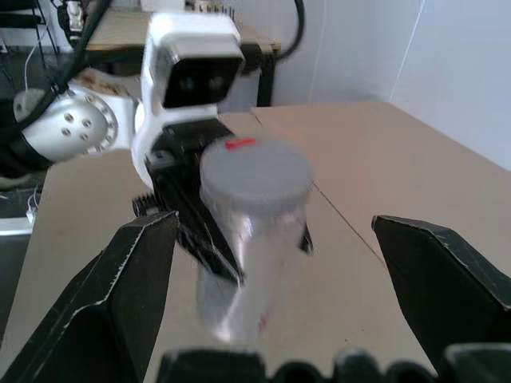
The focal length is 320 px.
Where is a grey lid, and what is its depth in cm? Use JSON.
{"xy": [254, 187], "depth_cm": 12.7}
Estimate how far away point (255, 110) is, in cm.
72.8
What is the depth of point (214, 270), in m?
0.145
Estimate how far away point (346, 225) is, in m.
0.413
